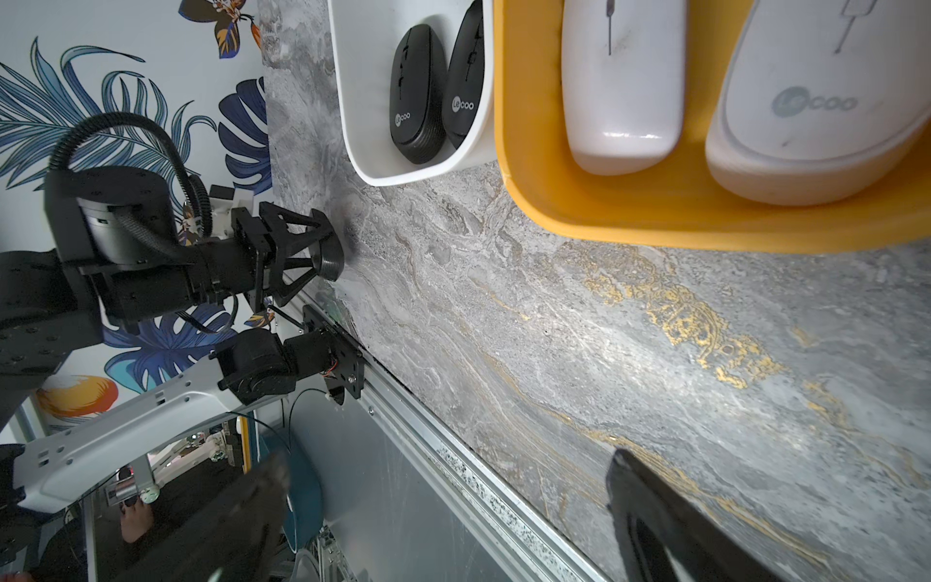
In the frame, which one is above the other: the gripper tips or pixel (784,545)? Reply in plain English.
The gripper tips appear above pixel (784,545) in the frame.
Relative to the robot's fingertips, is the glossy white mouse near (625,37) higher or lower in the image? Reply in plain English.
In the image, the glossy white mouse near (625,37) appears higher than the robot's fingertips.
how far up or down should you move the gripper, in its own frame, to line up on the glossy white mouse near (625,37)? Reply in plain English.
The up/down offset of the glossy white mouse near (625,37) from the tool axis, in gripper coordinates, is 11.6 cm up.
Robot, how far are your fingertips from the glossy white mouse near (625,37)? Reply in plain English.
The glossy white mouse near (625,37) sits 18.0 cm from the gripper's fingertips.
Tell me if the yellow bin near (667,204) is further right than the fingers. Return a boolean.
true
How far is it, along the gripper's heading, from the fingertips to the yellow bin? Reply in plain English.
Along the tool axis, the yellow bin sits beyond the tool tip by 10.5 cm.
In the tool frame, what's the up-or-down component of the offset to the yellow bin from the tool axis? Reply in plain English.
According to the wrist camera, the yellow bin sits relative to the claw's center line at 4.8 cm up.
